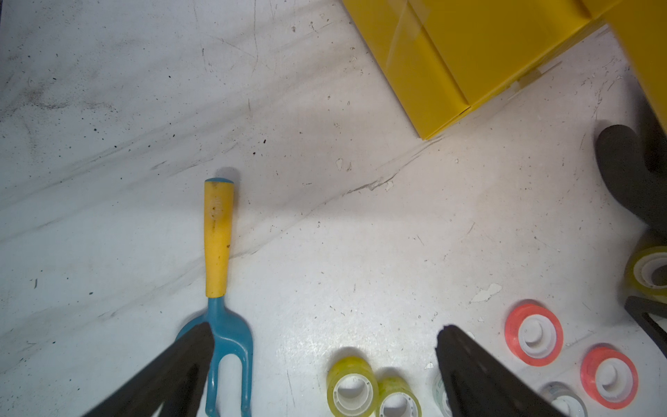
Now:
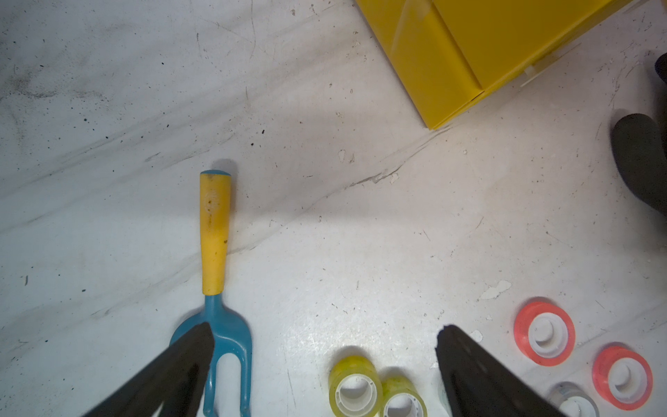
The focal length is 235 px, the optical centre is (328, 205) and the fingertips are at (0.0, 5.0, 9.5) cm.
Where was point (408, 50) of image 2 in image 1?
[401, 67]
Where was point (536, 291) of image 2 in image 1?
[525, 294]
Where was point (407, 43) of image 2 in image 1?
[400, 60]
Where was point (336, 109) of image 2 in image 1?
[334, 120]
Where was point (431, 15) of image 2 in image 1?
[421, 37]
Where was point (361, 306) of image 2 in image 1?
[358, 308]
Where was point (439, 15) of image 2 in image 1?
[429, 37]
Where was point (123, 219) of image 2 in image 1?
[130, 224]
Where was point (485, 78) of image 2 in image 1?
[472, 94]
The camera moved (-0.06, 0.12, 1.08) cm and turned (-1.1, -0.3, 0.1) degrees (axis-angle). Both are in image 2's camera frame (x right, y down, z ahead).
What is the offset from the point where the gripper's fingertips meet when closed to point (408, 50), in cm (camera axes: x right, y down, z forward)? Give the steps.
Match in image 1: (401, 67)
Lens distortion: small
With the camera's turn undone = (401, 67) rotated by (1.1, 0.3, -0.1) degrees = (403, 60)
Parallax in y = 60 - 50 = 10 px
Pixels from centre = 60 - 205 = -145 px
Depth = (focal length × move down - pixels from centre × move ahead) / parallax = (235 × 0.12 - (-145) × 1.08) / 10 = (28.2 - (-156.6)) / 10 = 184.8 / 10 = 18.5 cm
Right of the camera ≈ 6.4 cm
Down from the camera ≈ -11.4 cm
Offset = (right, down, depth) - fingertips = (6.4, -11.4, 18.5) - (0.0, 5.0, 9.5) = (6.4, -16.4, 9.0) cm
Would closing now pinch that exact spot? no
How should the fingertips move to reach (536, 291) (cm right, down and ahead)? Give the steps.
Match in image 1: (525, 294)
Lens distortion: small
With the camera's turn undone = (525, 294) rotated by (1.1, 0.3, -0.1) degrees = (526, 289)
Parallax in x = 526 - 536 = -10 px
Pixels from centre = 526 - 328 = 198 px
Depth = (focal length × move right - pixels from centre × move ahead) / parallax = (235 × (-0.06) - 198 × 1.08) / (-10) = (-14.1 - 213.84) / (-10) = -227.94 / (-10) = 22.8 cm
Right of the camera ≈ 20.3 cm
Down from the camera ≈ 7.8 cm
Offset = (right, down, depth) - fingertips = (20.3, 7.8, 22.8) - (0.0, 5.0, 9.5) = (20.3, 2.8, 13.3) cm
Would closing now pinch that exact spot? no
